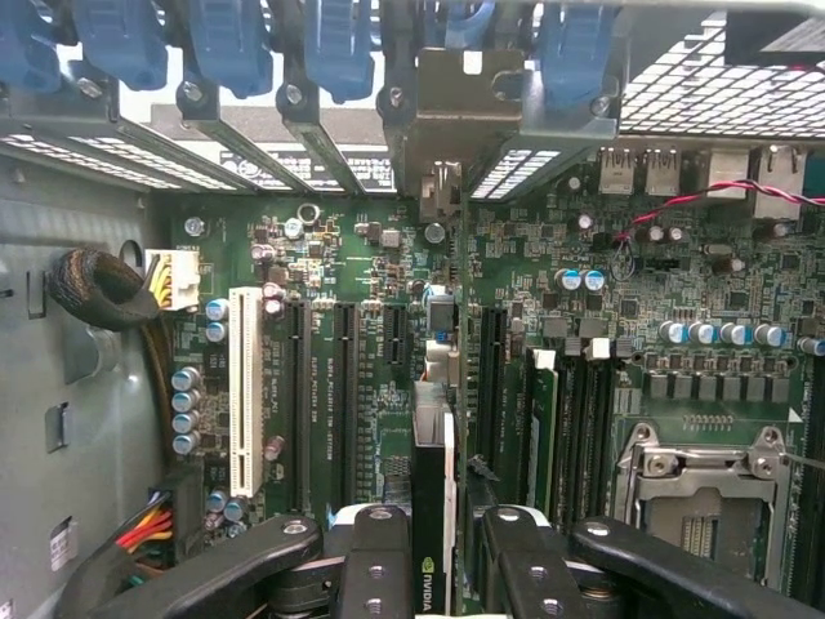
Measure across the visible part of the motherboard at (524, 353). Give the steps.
Real size ≈ 27.3 cm
Endpoints: (175, 324), (812, 377)
Apparent size = sqrt((812 - 175)^2 + (377 - 324)^2) = 639 px
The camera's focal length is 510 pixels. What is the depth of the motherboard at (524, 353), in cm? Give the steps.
Depth = focal length * real size / apparent size = 510 * 27.3 / 639 = 21.8 cm
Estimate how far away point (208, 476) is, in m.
0.218
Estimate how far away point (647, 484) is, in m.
0.215
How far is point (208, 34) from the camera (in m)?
0.084
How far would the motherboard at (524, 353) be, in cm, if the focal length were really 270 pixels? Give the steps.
Depth = focal length * real size / apparent size = 270 * 27.3 / 639 = 11.5 cm
